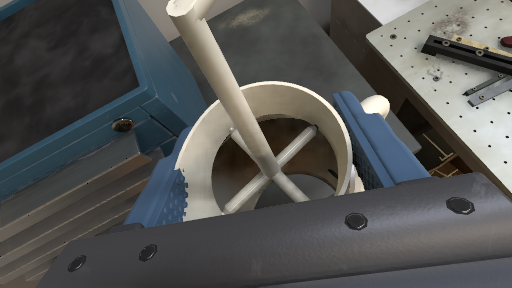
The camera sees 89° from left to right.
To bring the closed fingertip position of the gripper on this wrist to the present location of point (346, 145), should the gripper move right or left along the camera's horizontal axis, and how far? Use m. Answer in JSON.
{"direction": "right", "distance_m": 0.031}

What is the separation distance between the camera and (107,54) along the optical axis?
0.984 ft

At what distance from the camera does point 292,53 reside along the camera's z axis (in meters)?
0.599

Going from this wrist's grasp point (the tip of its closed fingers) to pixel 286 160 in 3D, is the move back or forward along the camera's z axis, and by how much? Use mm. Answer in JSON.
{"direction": "back", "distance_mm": 19}

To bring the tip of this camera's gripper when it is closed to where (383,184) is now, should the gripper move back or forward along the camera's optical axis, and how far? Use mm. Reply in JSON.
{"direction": "back", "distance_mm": 72}

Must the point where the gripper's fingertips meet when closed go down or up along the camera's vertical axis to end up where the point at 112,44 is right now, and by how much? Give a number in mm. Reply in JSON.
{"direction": "up", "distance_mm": 105}

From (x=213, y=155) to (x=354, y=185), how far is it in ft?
0.248

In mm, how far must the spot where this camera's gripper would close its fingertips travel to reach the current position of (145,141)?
222

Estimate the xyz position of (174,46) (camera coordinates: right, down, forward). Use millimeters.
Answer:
(-215, -258, 691)

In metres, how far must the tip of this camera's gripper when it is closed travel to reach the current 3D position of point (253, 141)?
0.063

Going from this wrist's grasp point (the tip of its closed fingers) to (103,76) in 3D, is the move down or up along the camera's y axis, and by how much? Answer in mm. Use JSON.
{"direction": "up", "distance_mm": 63}

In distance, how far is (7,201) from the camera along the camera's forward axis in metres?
0.296

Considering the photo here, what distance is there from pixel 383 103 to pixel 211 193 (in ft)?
0.480

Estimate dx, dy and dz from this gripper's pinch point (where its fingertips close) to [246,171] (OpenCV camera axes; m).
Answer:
(-0.016, 0.042, 0.138)

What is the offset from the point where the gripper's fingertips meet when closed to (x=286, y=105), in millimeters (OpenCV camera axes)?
(10, -9, -15)

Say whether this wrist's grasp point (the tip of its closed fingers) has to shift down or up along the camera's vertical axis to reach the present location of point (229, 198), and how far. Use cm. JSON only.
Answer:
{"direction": "down", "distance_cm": 6.7}

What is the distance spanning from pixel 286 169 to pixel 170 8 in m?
0.325

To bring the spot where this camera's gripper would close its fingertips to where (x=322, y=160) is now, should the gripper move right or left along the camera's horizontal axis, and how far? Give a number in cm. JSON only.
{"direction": "right", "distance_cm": 6.8}

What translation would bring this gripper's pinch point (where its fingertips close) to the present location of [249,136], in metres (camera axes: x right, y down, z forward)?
(-0.008, 0.009, -0.066)

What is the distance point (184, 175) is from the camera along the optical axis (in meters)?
0.122
